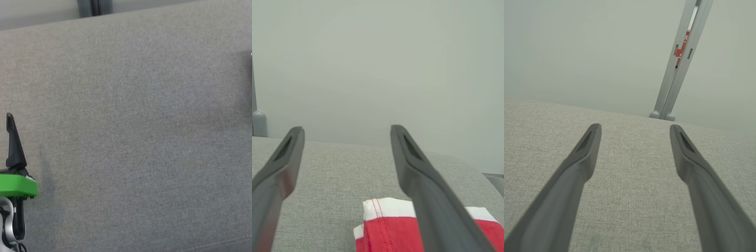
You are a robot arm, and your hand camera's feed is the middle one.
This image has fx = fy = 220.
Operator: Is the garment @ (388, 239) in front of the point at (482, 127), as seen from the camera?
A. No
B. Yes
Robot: B
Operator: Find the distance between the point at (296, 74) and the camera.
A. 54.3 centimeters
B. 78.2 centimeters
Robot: A
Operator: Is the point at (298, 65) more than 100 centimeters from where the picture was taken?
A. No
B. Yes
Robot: A
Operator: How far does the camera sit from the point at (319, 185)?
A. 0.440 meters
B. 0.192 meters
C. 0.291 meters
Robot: C
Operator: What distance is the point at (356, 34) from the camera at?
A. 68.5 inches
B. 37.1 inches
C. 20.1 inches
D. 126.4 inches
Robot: C
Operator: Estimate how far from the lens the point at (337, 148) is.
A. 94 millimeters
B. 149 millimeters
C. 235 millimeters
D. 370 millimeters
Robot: D
